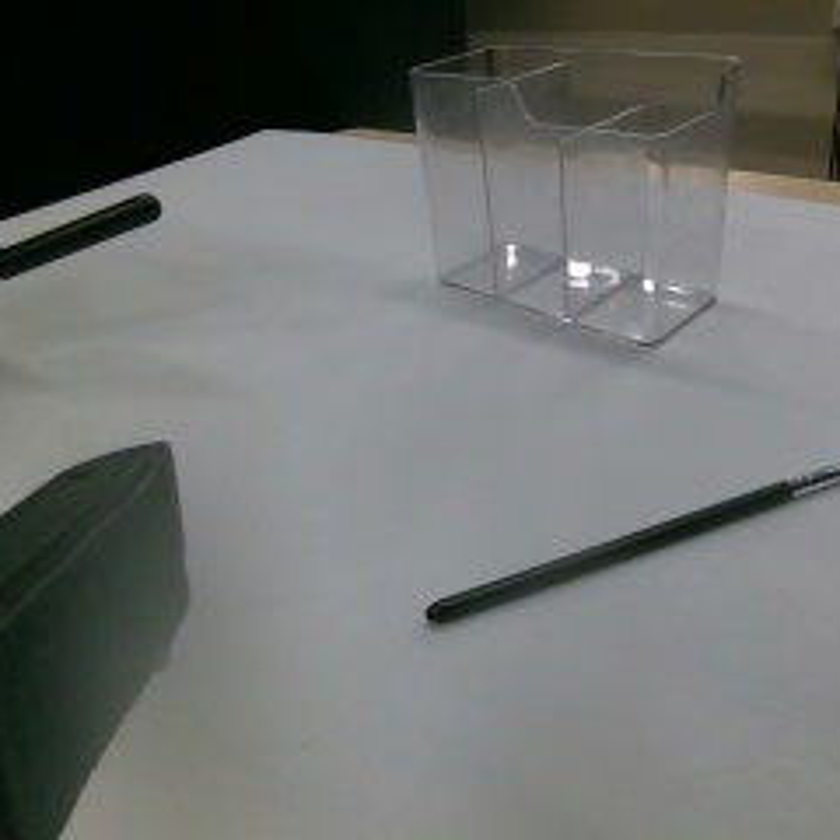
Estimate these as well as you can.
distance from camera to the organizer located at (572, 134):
28.2 centimetres.
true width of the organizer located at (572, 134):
13.0 centimetres.
